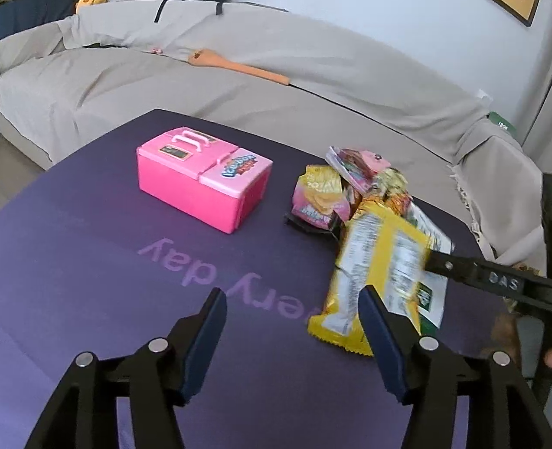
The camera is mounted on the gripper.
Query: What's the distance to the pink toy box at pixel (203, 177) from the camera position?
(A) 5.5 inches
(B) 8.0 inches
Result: B
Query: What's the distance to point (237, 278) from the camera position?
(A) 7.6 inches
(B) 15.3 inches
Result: A
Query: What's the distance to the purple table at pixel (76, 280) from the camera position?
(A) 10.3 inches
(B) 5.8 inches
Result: B
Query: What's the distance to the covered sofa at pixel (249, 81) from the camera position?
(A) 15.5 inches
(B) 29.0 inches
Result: B
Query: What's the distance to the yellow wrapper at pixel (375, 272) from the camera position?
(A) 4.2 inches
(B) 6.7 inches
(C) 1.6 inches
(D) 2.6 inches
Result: B
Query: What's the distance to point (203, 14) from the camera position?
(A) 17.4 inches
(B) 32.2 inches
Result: B
